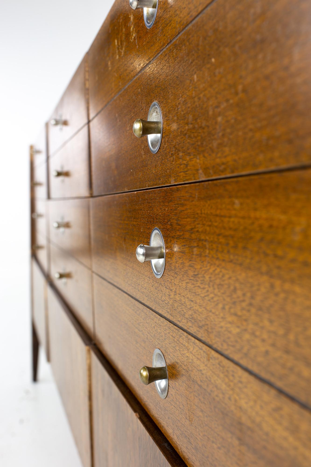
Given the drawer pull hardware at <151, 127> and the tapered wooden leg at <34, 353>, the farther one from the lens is the tapered wooden leg.
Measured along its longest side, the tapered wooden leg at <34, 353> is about 19 centimetres.
